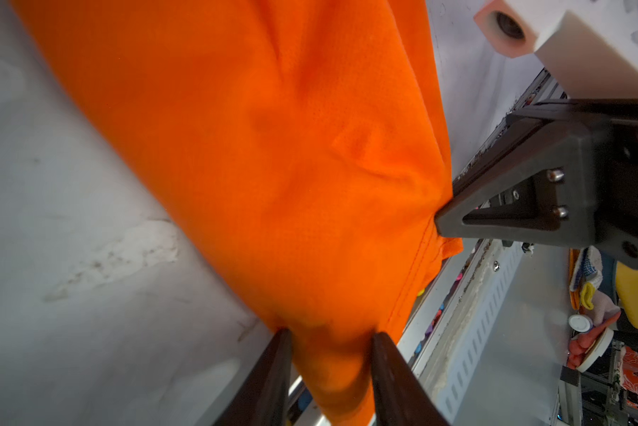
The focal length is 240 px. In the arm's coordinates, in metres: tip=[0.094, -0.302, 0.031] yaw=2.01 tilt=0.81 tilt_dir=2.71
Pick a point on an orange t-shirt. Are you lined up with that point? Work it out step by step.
Orange t-shirt: at (268, 108)
Spot straight below the gripper: (335, 344)
Offset right in the image: about -0.031 m
Offset up in the image: about 0.078 m
Image right, in the arm's axes = (cos(yaw), sin(yaw)) = (cos(2.01), sin(2.01)) = (-0.425, 0.905)
Image up, in the arm's axes = (-sin(yaw), cos(yaw)) = (-0.905, -0.425)
Move = offset right * image right + offset up * image up = -0.031 * (-0.425, 0.905) + 0.078 * (-0.905, -0.425) = (-0.057, -0.061) m
Target = tip + move = (0.094, -0.302) + (-0.057, -0.061) = (0.037, -0.363) m
Length of the move = sqrt((-0.057)^2 + (-0.061)^2) = 0.083 m
Lined up (within 0.02 m)? 0.083 >= 0.02, so no
